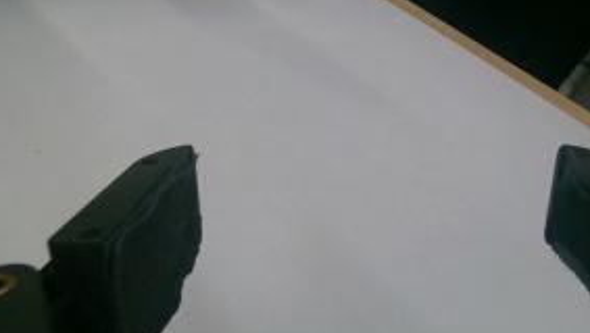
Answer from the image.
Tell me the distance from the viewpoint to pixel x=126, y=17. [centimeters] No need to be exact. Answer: about 31 centimeters
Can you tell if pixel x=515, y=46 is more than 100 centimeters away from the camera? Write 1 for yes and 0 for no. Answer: 1
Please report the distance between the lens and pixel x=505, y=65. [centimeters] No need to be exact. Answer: about 50 centimeters
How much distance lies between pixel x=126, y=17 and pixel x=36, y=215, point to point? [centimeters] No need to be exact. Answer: about 17 centimeters
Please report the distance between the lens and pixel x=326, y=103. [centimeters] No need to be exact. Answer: about 30 centimeters
